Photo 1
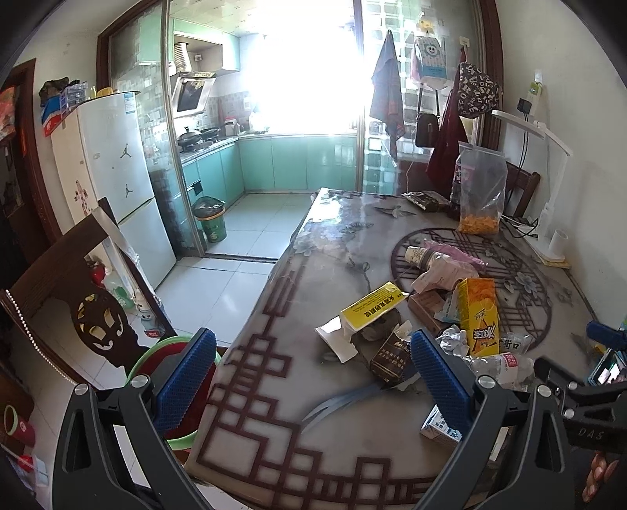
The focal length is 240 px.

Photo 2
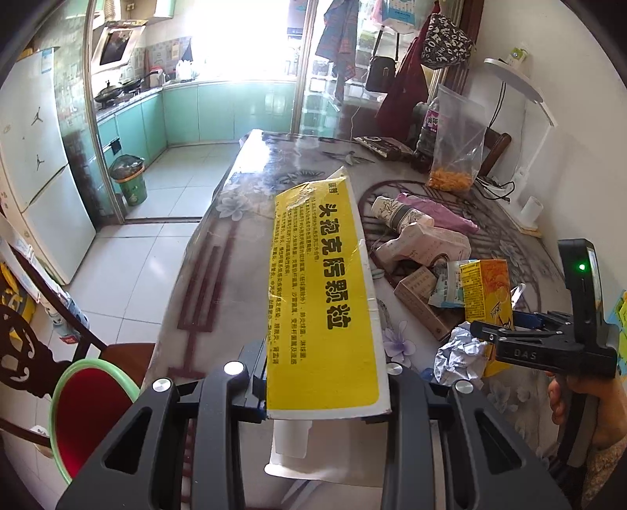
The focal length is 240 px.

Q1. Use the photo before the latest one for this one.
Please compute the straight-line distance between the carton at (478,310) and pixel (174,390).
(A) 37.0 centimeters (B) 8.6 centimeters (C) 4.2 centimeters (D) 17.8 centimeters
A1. A

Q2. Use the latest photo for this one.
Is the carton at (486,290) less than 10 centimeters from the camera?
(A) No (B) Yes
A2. A

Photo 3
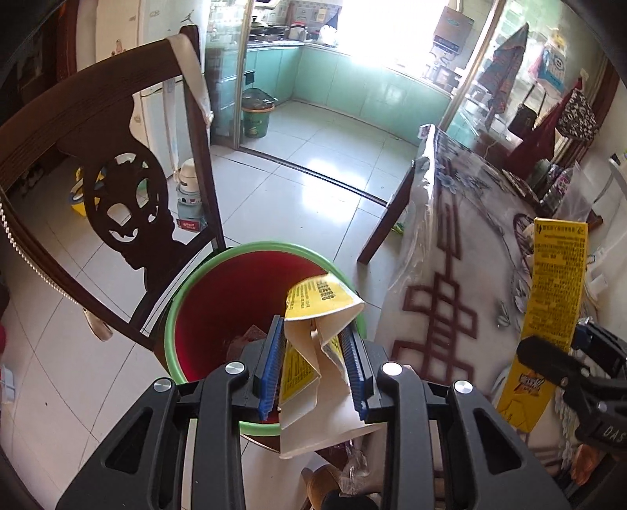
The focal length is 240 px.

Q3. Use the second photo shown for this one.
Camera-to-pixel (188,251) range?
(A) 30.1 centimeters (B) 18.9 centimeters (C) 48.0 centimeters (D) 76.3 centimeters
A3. A

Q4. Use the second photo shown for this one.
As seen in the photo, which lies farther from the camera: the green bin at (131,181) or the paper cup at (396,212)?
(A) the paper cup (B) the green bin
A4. B

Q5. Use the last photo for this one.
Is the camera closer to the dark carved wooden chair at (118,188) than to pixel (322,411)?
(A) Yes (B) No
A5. B

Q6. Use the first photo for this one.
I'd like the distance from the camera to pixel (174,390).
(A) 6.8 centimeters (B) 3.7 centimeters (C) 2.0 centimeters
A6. A

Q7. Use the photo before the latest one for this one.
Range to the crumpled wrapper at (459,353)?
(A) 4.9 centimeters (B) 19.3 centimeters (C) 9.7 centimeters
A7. B

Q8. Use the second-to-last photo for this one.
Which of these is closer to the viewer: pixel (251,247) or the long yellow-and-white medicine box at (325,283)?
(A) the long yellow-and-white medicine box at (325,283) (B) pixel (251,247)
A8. A

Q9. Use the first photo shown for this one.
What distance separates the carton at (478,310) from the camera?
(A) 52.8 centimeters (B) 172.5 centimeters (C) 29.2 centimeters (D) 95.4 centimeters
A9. C

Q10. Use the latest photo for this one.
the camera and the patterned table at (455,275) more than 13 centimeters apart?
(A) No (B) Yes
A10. B

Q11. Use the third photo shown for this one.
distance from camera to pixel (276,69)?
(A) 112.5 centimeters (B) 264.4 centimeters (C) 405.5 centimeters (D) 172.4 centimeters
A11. D

